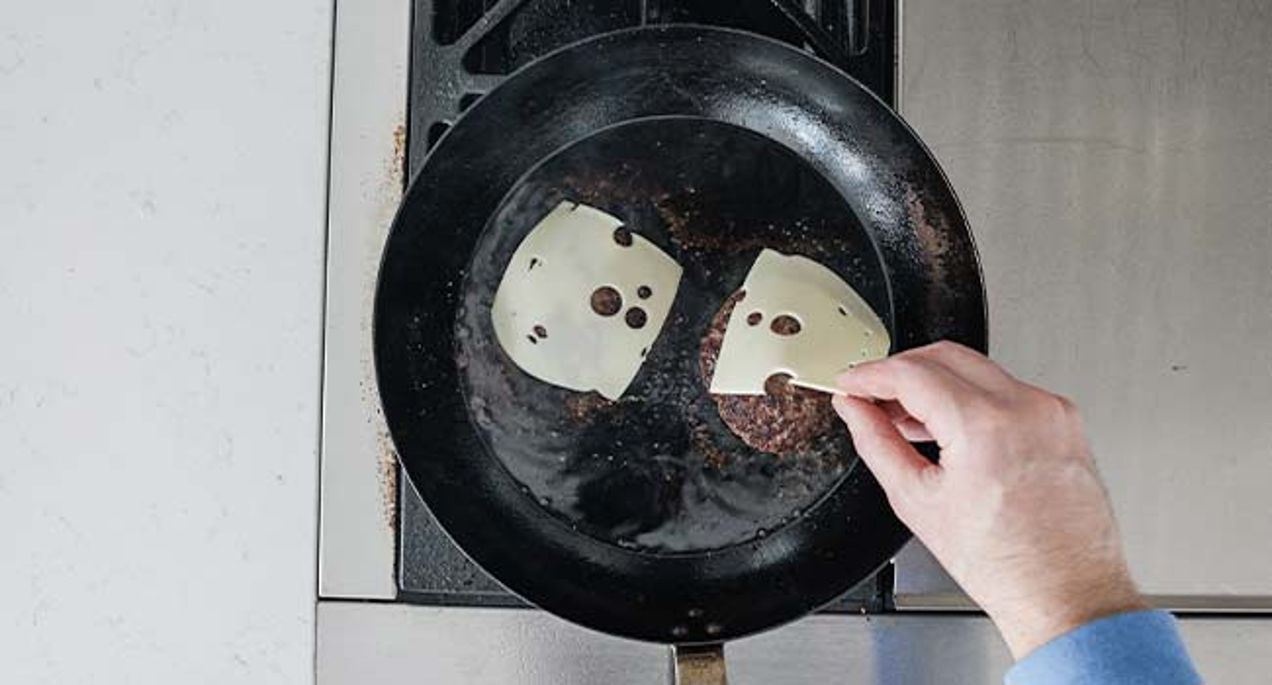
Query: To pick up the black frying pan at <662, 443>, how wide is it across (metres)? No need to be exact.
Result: approximately 0.31 metres
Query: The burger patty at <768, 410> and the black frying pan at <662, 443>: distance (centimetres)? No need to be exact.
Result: approximately 6 centimetres
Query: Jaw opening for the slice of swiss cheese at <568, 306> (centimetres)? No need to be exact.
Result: approximately 9 centimetres
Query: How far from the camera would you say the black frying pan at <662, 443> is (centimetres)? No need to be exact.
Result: approximately 96 centimetres
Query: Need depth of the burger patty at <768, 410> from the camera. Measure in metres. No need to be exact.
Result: approximately 0.95 metres
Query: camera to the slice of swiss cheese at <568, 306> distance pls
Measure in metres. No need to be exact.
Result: approximately 0.95 metres
